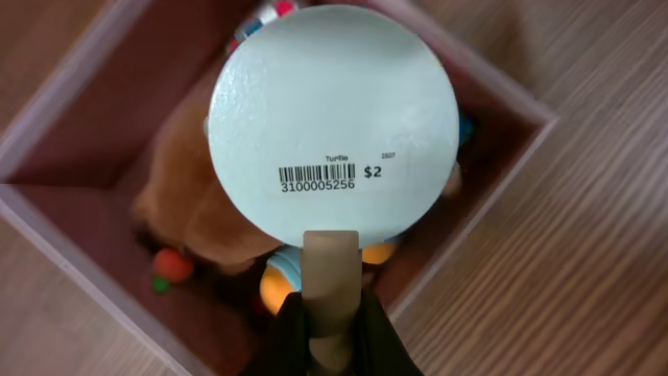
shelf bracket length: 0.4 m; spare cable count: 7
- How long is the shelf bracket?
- The shelf bracket is 0.4 m long.
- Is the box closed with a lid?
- No, the box is open.
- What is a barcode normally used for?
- Scanning to identify an item
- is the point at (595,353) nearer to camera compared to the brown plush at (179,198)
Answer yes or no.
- No
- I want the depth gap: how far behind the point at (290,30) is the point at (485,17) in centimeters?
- 16.7 centimetres
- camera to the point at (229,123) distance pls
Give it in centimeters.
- 7.3 centimetres
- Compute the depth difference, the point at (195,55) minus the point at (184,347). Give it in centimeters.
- 5.5 centimetres
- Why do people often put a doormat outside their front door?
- It lets people wipe dirt off their shoes before coming inside.
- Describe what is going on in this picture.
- A gripper is in front of a pale round object with a barcode label on it, above an open box. Inside the box are a soft-looking brown item and several small colorful things, all a bit blurry. The box rests on a wood-grain surface.
